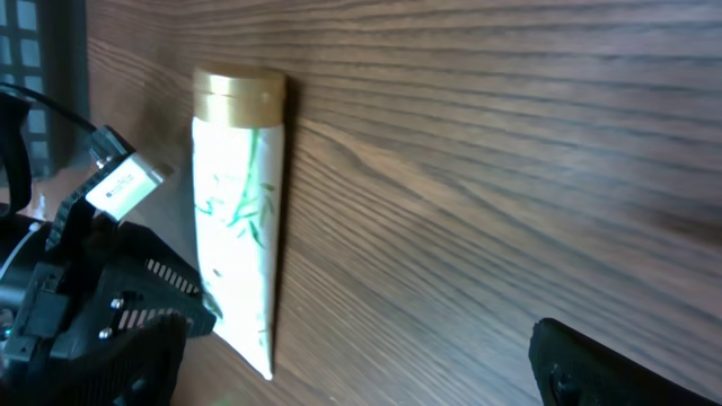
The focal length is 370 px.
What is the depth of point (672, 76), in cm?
10.8
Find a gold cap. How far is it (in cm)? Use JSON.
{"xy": [239, 91], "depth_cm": 18.1}
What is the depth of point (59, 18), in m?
0.391
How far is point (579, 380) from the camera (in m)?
0.075
